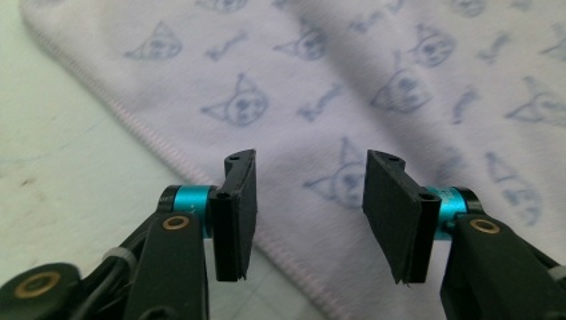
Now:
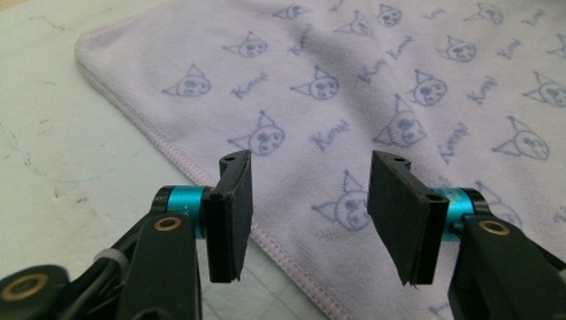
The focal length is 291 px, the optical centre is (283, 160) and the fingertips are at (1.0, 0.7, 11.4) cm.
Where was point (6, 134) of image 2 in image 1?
out of view
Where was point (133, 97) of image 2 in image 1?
[91, 61]
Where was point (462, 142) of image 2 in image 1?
[472, 107]
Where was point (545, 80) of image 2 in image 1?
[564, 35]
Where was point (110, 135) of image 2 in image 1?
[62, 106]
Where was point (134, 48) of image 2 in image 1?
[90, 4]
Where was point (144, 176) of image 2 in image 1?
[102, 152]
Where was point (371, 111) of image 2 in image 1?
[367, 71]
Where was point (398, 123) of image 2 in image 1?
[399, 83]
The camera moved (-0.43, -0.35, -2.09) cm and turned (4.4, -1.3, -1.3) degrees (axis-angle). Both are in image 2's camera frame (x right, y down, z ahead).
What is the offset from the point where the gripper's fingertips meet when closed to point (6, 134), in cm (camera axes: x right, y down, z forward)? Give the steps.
In image 1: out of view, so can't triangulate
Depth ≈ 16.3 cm
Right of the camera ≈ -15.7 cm
Down from the camera ≈ -1.5 cm
From the fingertips = (right, down, depth) - fingertips = (-15.7, -1.5, 16.3) - (1.0, 0.7, 11.4) = (-16.7, -2.2, 4.9) cm
If I closed now, would that point be between the fingertips? no
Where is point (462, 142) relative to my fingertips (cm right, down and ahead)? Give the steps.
In image 1: (472, 107)
Lens distortion: small
Corrected for the turn = (472, 107) rotated by (-4.4, 1.3, 1.3) degrees = (480, 134)
Disparity in x = 480 - 462 = 18 px
Pixels from centre = 480 - 283 = 197 px
Depth = (focal length · move right - pixels from centre · move ahead) / disparity = (291 · (-0.43) - 197 · (-2.09)) / 18 = (-125.13 - (-411.73)) / 18 = 286.6 / 18 = 15.9 cm
Right of the camera = (x - centre x) · depth / focal length = (462 - 283) · 15.9 / 291 = 9.8 cm
Down from the camera = (y - centre y) · depth / focal length = (142 - 160) · 15.9 / 291 = -1.0 cm
From the fingertips = (right, down, depth) - fingertips = (9.8, -1.0, 15.9) - (1.0, 0.7, 11.4) = (8.8, -1.7, 4.5) cm
If I closed now, would that point be between the fingertips? no
